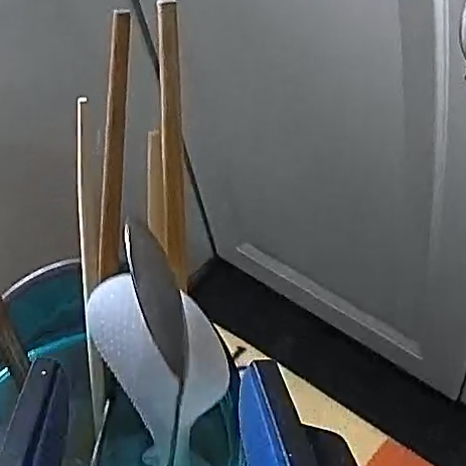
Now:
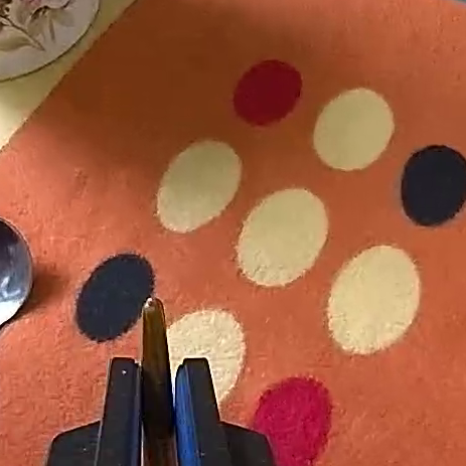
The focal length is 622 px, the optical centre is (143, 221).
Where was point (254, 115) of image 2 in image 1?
out of view
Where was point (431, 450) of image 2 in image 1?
out of view
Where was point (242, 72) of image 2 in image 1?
out of view
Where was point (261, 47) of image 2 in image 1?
out of view
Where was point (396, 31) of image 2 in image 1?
out of view
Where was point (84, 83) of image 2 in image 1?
out of view
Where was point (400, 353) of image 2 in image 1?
out of view
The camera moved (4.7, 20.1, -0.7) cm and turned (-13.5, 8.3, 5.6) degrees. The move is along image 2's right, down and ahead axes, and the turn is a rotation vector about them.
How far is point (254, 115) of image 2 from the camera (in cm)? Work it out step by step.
In image 1: out of view, so can't triangulate
Depth ≈ 25.1 cm
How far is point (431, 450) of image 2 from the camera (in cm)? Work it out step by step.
In image 1: out of view, so can't triangulate
Depth ≈ 17.3 cm
